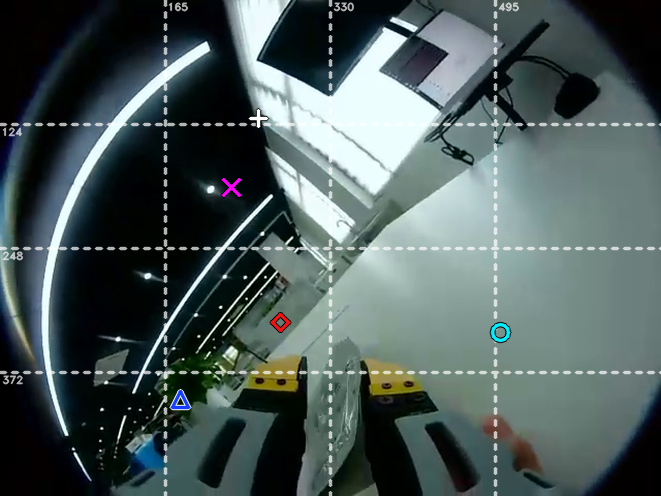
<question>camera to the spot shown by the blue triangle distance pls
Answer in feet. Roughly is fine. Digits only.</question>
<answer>2</answer>
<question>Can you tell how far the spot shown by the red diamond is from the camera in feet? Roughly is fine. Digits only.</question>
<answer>4</answer>
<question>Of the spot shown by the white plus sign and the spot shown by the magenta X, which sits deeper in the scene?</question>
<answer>spot shown by the magenta X</answer>
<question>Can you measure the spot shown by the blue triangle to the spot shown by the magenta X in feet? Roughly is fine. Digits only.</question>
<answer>11</answer>
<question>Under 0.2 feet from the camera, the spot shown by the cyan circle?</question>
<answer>no</answer>
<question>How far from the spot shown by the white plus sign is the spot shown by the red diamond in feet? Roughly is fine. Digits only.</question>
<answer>8</answer>
